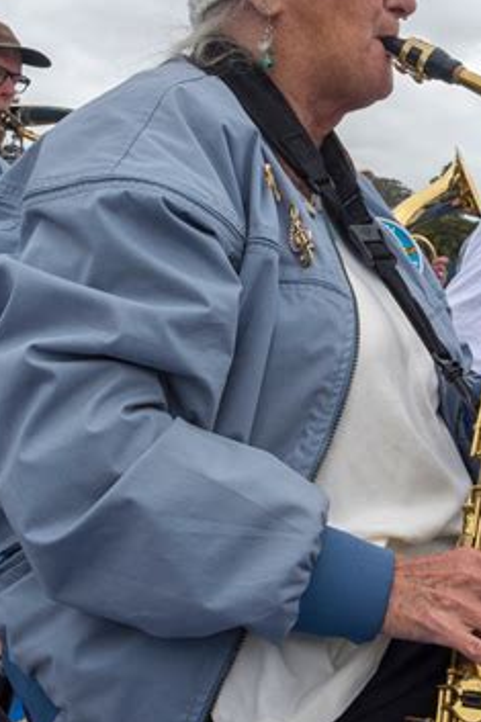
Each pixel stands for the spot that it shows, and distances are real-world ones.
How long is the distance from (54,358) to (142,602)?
34cm

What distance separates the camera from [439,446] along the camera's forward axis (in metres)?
1.91

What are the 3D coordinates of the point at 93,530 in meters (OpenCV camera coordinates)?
(-0.19, 0.22, 1.44)

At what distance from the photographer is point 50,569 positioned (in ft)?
4.84

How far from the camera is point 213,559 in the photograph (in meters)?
1.44

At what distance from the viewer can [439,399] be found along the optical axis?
6.62ft

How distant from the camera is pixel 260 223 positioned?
1678mm

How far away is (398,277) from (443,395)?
0.23 meters

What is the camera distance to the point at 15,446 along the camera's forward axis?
1.49 meters

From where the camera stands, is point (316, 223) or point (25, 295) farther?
point (316, 223)

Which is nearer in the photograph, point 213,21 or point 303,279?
point 303,279

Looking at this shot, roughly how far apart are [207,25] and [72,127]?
613mm

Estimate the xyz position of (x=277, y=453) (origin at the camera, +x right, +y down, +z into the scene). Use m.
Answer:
(0.06, 0.14, 1.68)

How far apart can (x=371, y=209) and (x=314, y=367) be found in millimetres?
707

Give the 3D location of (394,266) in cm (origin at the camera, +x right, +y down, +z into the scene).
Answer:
(28, -17, 202)

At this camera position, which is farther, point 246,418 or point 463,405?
point 463,405

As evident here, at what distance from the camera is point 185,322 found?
4.91 feet

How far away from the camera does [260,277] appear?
1.65 metres

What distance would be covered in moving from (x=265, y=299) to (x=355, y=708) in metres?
0.61

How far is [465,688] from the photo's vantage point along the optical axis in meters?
1.59

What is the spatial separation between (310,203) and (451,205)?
10.8ft
